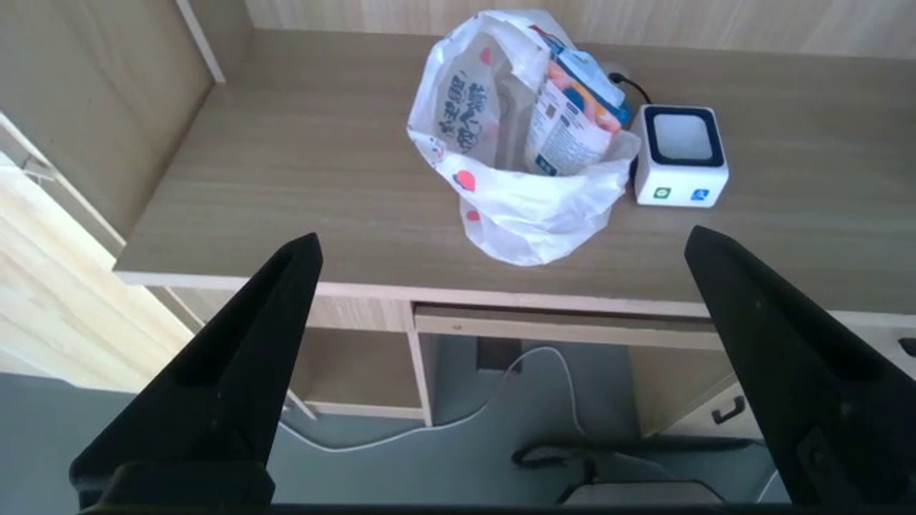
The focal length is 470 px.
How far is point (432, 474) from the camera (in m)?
1.04
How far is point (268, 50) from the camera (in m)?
0.73
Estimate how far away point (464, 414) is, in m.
1.12
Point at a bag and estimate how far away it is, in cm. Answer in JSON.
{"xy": [533, 215], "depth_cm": 47.5}
